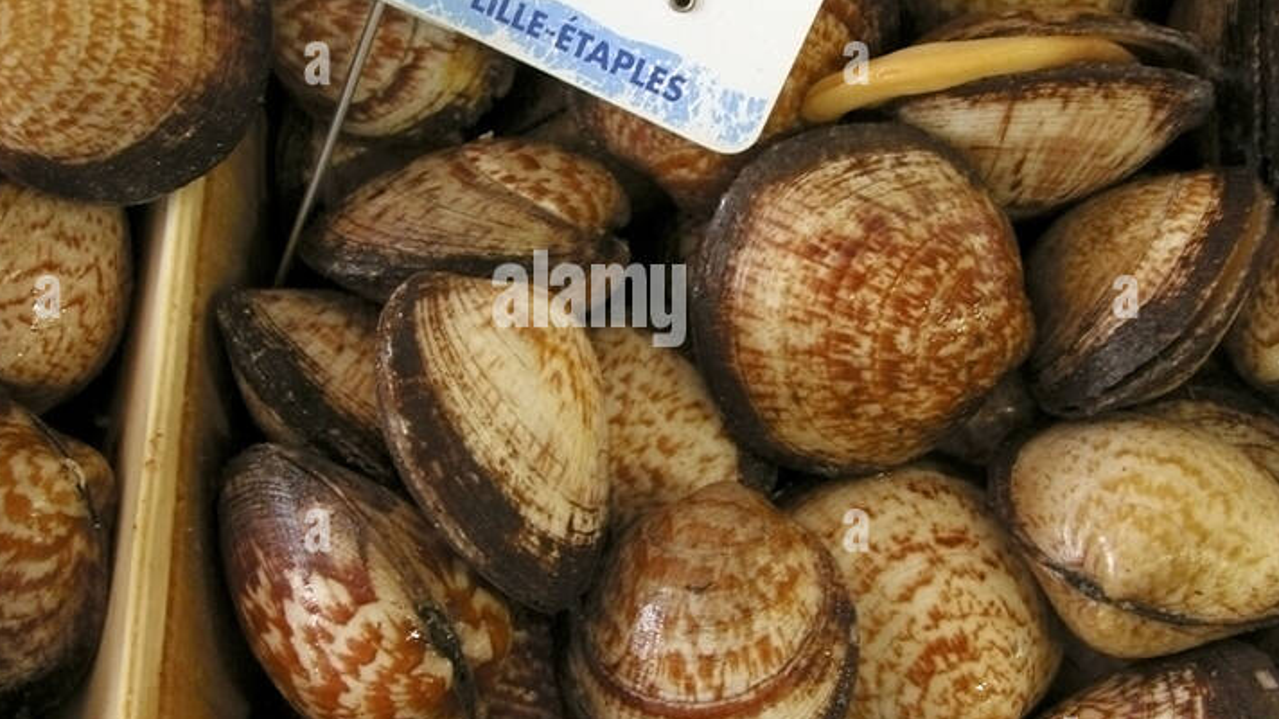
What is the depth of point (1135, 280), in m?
0.514
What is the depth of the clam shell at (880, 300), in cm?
50.8
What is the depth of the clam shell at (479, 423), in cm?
48.9
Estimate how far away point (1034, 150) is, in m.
0.522
